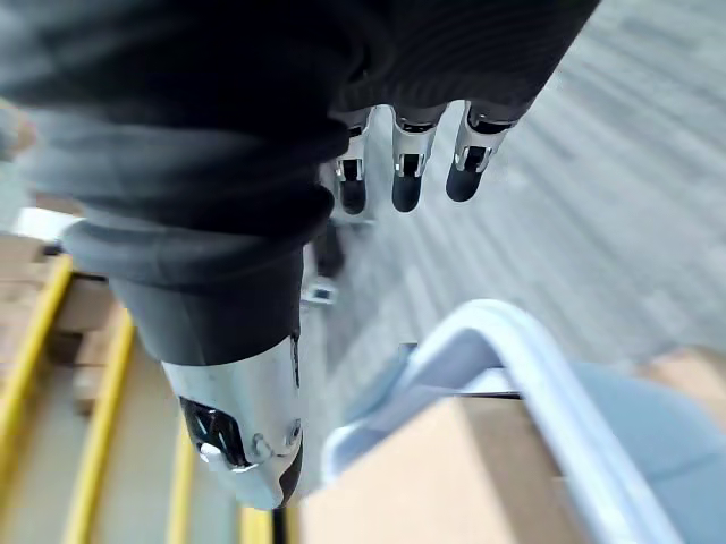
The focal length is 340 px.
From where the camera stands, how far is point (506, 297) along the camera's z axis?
2.911 ft

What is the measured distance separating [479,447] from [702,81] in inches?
31.17

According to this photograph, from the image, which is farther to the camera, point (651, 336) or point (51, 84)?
point (651, 336)

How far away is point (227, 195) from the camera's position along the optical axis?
0.05 m

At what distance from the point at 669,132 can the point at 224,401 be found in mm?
862

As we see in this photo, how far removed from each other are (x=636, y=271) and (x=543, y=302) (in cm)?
19.3

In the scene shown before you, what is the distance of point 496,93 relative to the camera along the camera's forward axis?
0.08 m

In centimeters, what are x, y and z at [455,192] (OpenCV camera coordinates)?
(5.0, -4.7, 17.2)

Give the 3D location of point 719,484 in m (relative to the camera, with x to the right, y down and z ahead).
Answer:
(0.284, 0.154, 0.260)

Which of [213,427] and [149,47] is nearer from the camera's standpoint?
[149,47]

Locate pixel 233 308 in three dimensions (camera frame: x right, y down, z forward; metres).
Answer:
(-0.022, 0.004, 0.061)

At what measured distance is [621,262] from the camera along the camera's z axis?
0.66 meters

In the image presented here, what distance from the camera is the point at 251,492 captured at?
0.11 metres

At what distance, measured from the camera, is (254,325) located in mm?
65

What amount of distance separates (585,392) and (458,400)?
72 mm

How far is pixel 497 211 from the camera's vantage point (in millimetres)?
950

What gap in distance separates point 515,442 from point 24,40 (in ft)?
0.78

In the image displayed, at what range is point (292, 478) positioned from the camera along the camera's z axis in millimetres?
117

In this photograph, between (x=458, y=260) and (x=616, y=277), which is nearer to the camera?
(x=616, y=277)

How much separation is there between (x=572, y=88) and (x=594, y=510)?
936 millimetres

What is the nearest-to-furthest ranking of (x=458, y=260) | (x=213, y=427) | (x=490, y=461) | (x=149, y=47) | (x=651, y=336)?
1. (x=149, y=47)
2. (x=213, y=427)
3. (x=490, y=461)
4. (x=651, y=336)
5. (x=458, y=260)

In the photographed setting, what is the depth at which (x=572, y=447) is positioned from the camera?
19.2cm

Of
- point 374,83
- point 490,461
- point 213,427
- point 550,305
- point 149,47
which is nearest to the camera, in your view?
point 149,47
